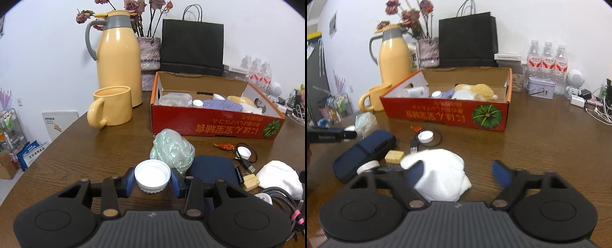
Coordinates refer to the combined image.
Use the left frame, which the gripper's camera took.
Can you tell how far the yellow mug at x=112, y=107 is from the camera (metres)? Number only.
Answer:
0.304
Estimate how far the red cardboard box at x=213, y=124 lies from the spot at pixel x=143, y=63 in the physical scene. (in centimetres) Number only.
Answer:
40.3
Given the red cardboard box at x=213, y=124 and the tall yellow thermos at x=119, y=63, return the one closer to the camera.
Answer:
red cardboard box
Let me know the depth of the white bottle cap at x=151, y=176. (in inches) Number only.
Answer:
5.2
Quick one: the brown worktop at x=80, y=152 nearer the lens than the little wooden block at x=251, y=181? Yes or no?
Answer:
No
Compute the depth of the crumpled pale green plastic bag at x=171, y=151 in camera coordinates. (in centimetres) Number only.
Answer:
16.9
